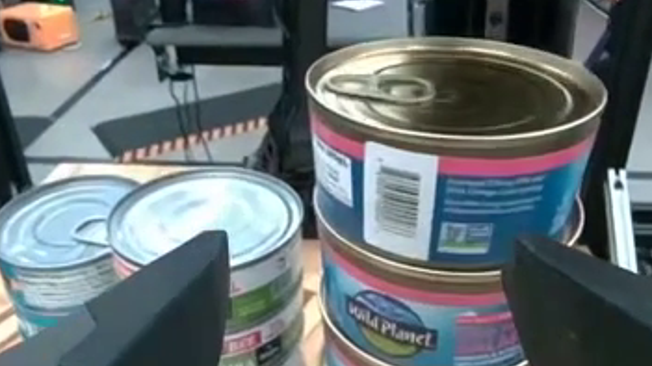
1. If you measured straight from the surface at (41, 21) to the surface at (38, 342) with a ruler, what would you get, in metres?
Around 4.872 m, point to point.
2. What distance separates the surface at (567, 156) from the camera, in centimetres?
About 15.7 cm from the camera.
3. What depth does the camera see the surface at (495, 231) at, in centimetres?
Roughly 16.2 cm.
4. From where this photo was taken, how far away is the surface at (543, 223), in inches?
That's 6.5 in.
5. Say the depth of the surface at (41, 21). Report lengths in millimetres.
The camera is 4316 mm from the surface at (41, 21).
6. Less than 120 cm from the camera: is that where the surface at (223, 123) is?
nope
